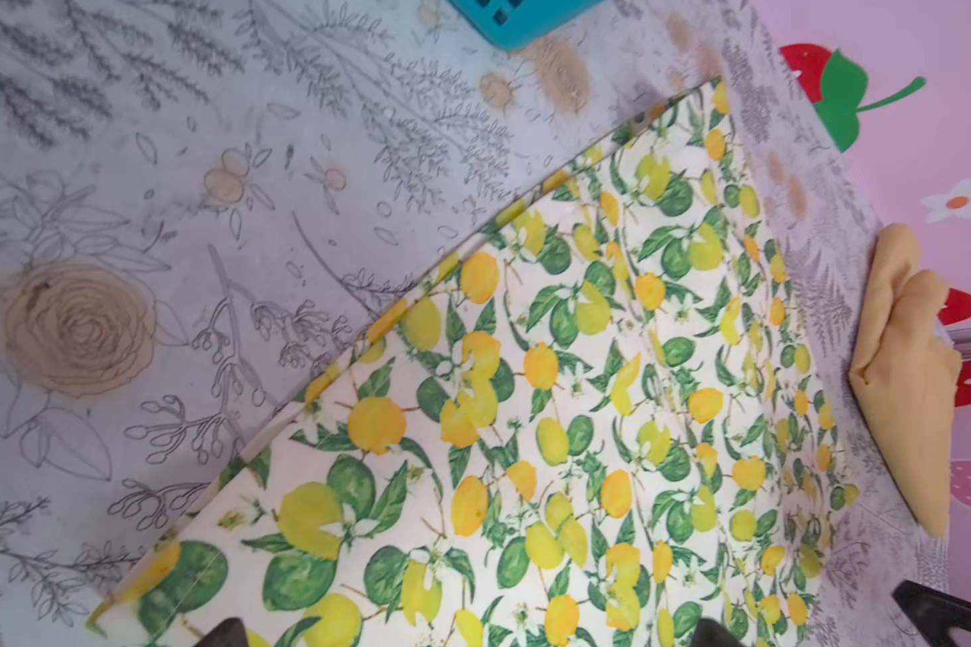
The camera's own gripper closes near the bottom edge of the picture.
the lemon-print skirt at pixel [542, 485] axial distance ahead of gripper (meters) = 0.124
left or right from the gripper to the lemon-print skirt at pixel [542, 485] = right
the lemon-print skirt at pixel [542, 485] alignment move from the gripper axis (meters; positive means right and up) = (0.038, -0.060)
